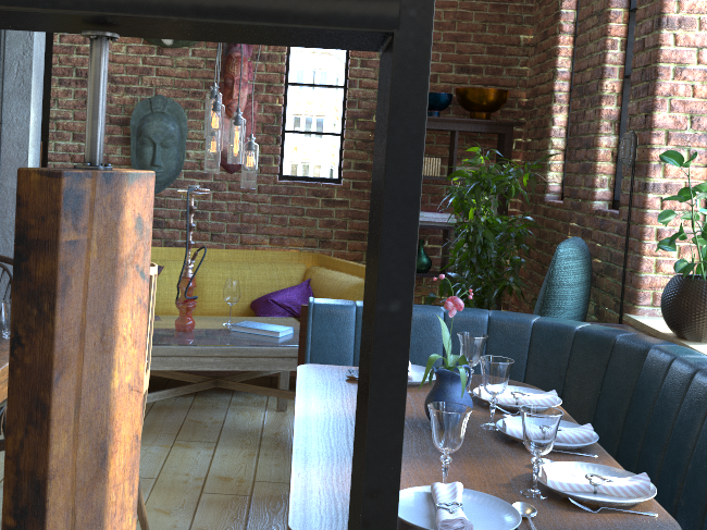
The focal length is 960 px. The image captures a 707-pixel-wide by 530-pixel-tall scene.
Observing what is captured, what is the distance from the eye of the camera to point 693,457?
2.81m

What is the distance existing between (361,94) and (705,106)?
105 inches

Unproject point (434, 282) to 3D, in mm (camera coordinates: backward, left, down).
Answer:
(-6301, -525, 111)

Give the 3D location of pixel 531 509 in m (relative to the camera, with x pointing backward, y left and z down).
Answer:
(-2.07, -0.37, 0.51)

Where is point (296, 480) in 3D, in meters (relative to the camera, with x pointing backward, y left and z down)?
(-2.16, 0.13, 0.48)

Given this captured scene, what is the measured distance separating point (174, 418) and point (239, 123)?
61.5 inches

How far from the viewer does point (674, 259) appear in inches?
157

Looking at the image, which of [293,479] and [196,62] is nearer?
[293,479]

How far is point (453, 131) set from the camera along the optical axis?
5.98 meters

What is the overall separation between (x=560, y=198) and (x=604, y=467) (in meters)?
3.39

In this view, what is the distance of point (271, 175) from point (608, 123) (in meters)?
2.34

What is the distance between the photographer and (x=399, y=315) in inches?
10.6

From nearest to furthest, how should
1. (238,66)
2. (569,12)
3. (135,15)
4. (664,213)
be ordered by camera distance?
(135,15) → (664,213) → (569,12) → (238,66)

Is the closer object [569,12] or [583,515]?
[583,515]

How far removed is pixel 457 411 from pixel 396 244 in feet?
6.39

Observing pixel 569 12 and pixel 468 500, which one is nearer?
pixel 468 500

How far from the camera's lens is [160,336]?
14.5 ft

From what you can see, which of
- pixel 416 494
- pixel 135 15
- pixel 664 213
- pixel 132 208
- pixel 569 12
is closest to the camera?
pixel 135 15

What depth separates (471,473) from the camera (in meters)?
2.31

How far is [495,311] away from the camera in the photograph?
3.81 metres

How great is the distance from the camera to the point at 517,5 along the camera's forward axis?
241 inches

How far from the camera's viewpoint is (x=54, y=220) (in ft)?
0.85

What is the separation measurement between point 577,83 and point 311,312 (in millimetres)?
2169
